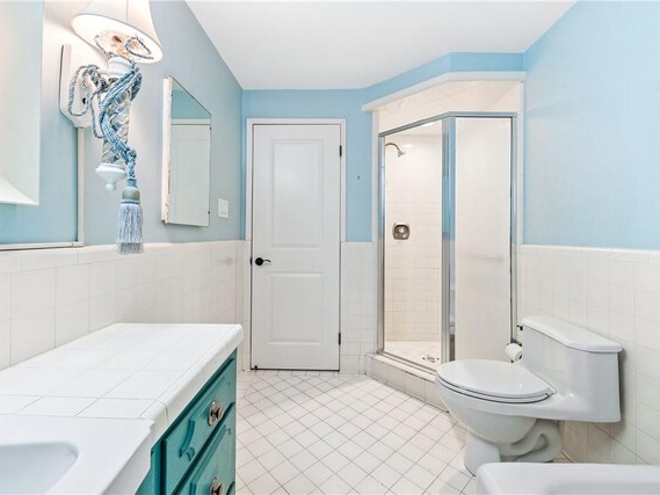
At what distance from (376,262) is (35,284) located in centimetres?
207

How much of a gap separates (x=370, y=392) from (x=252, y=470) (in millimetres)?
995

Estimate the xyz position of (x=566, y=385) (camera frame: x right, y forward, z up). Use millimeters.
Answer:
(974, 1316, -569)

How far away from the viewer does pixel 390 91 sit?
2.38m

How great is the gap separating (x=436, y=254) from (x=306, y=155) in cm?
154

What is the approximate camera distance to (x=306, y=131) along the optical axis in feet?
8.36

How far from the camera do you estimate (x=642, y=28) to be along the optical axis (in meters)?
1.22

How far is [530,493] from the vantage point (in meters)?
0.80

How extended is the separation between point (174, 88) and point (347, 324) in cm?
192

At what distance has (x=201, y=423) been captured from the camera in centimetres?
74

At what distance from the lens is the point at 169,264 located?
142 centimetres

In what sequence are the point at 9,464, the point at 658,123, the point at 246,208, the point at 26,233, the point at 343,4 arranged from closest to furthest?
the point at 9,464 < the point at 26,233 < the point at 658,123 < the point at 343,4 < the point at 246,208

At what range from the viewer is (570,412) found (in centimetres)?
126

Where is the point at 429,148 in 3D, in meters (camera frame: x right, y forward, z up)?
(0.87, 2.78, 0.86)

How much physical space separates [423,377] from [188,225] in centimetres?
174

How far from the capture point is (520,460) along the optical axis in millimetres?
1434

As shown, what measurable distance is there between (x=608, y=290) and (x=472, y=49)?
1.59 meters

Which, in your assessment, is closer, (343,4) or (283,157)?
(343,4)

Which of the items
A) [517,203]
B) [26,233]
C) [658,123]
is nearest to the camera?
[26,233]

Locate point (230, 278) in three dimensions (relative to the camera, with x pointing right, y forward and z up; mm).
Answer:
(-706, 2240, -221)

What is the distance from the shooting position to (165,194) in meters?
1.39

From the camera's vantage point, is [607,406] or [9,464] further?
[607,406]

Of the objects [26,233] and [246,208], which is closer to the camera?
[26,233]
